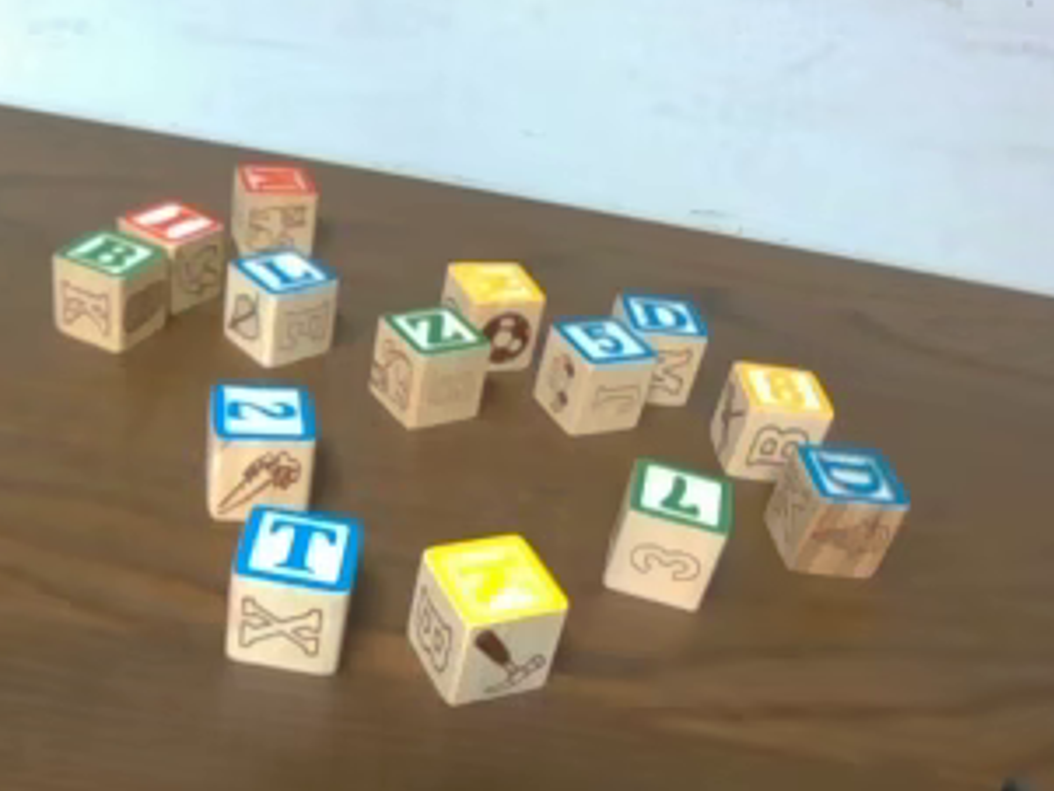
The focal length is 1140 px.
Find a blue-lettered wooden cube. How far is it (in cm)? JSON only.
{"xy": [292, 554], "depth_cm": 28.6}
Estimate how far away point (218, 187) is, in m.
0.530
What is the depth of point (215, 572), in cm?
32.3
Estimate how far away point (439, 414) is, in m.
0.395
